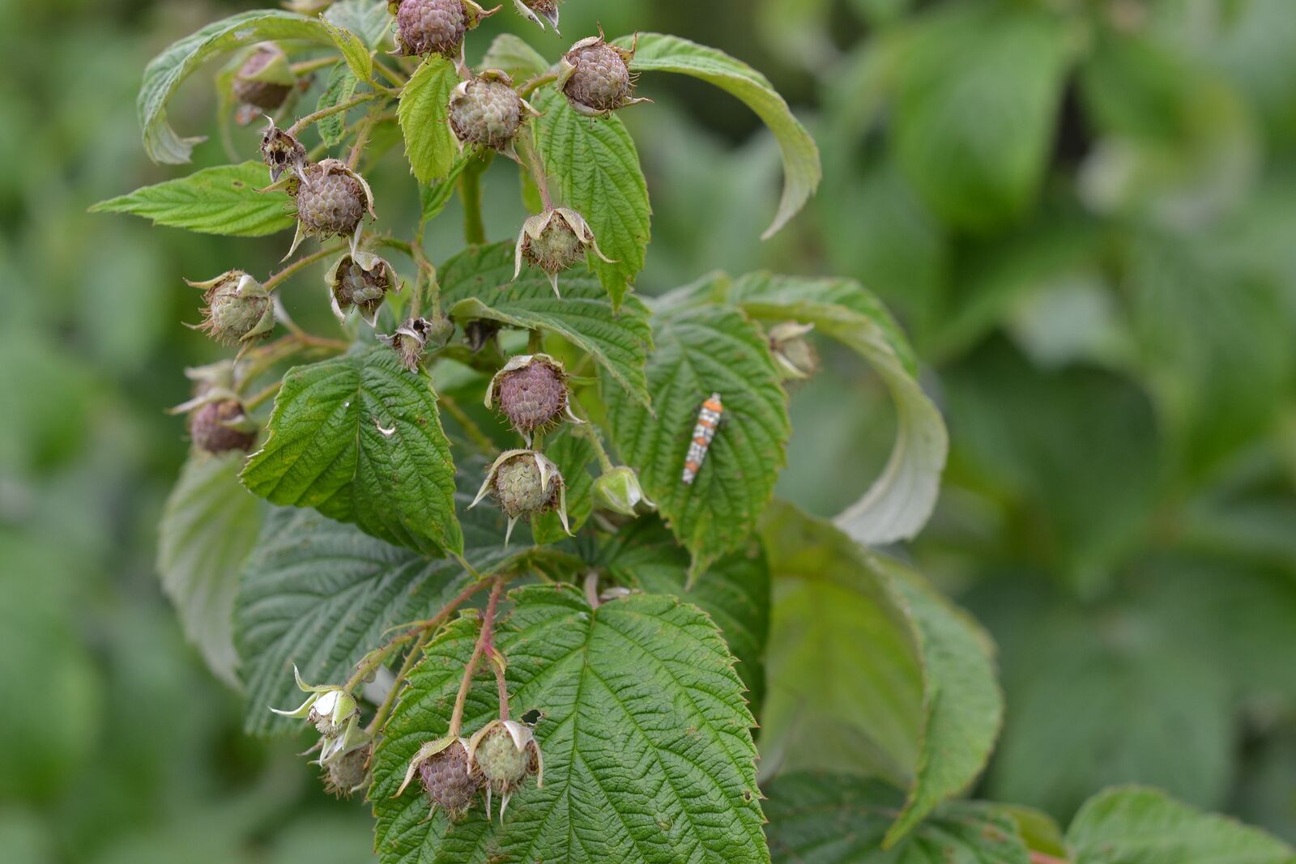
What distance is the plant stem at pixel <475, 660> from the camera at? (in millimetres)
288mm.
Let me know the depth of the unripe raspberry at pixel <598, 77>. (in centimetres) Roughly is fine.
29cm.
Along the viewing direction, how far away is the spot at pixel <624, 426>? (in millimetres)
319mm.
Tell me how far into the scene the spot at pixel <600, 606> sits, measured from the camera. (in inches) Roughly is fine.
12in.
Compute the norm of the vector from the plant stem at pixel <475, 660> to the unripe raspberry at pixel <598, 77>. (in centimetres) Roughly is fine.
8cm.
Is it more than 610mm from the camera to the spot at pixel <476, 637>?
No.
